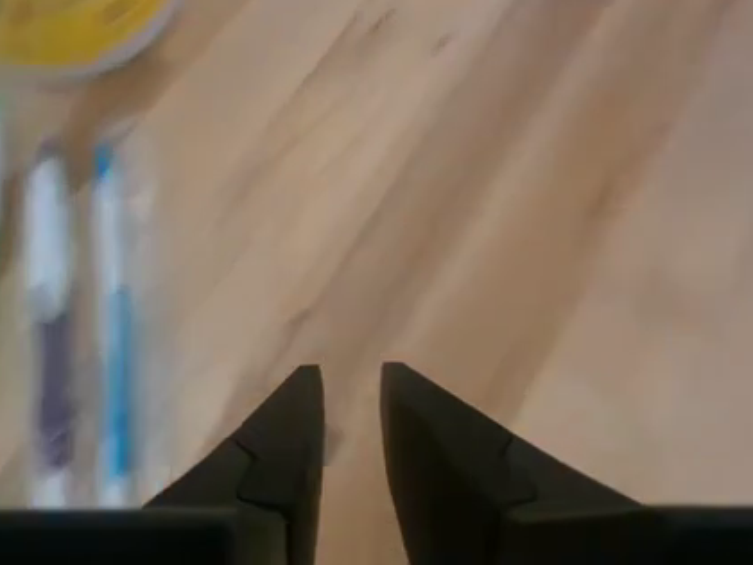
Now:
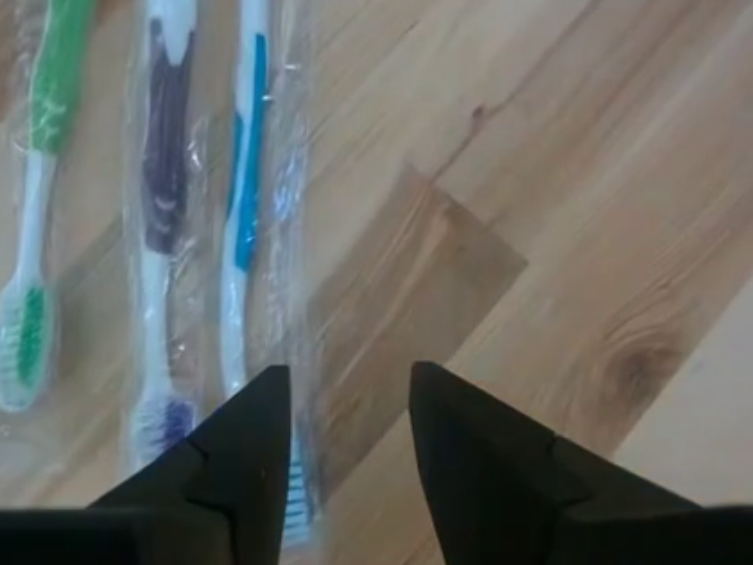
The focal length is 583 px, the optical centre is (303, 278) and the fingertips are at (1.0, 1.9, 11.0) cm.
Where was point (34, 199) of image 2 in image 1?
out of view
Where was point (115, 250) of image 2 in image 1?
[17, 476]
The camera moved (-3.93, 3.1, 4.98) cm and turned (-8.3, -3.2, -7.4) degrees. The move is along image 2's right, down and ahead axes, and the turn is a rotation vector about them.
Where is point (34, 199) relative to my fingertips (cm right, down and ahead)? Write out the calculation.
Match in image 1: out of view, so can't triangulate
Estimated depth ≈ 14.7 cm
Right of the camera = (x − centre x) × depth ÷ focal length = (34 − 303) × 14.7 ÷ 583 = -6.8 cm
Down from the camera = (y − centre y) × depth ÷ focal length = (199 − 278) × 14.7 ÷ 583 = -2.0 cm
From the fingertips = (right, down, depth) − fingertips = (-6.8, -2.0, 14.7) − (1.0, 1.9, 11.0) = (-7.8, -3.9, 3.7) cm
Between the fingers? no
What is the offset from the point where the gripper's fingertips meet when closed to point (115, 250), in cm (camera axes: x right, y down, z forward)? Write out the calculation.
Match in image 1: (17, 476)
Lens distortion: small
With the camera's turn undone = (17, 476) rotated by (8.3, 3.2, 7.4) degrees = (48, 348)
Disparity in y = 348 − 250 = 98 px
Pixels from centre = 348 − 278 = 70 px
Depth = (focal length × move down − pixels from centre × move ahead) ÷ disparity = (583 × 3.1 − 70 × 4.98) ÷ 98 = (1807.3 − 348.6) ÷ 98 = 1458.7 ÷ 98 = 14.9 cm
Right of the camera = (x − centre x) × depth ÷ focal length = (115 − 303) × 14.9 ÷ 583 = -4.8 cm
Down from the camera = (y − centre y) × depth ÷ focal length = (250 − 278) × 14.9 ÷ 583 = -0.7 cm
From the fingertips = (right, down, depth) − fingertips = (-4.8, -0.7, 14.9) − (1.0, 1.9, 11.0) = (-5.8, -2.6, 3.9) cm
Between the fingers? no
